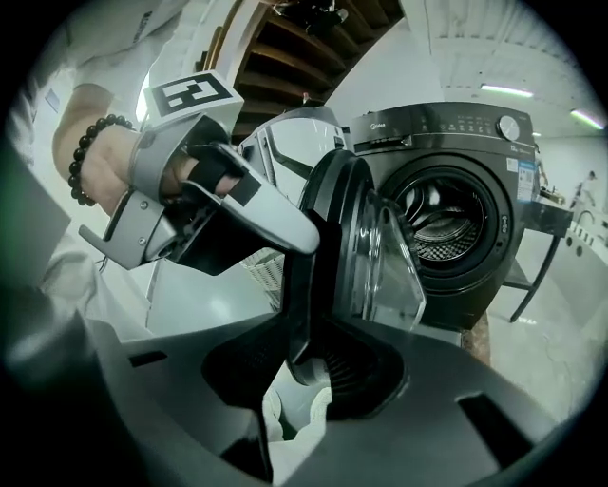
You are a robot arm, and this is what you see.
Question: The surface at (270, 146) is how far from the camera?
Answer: The depth is 72 cm.

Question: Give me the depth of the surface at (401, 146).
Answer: The surface at (401, 146) sits about 33 cm away.

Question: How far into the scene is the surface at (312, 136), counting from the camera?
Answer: Roughly 64 cm.

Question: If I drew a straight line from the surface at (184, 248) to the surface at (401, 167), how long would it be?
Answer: Estimated: 52 cm.

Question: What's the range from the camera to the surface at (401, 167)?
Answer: That's 36 cm.

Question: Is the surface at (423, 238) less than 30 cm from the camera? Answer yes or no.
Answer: no

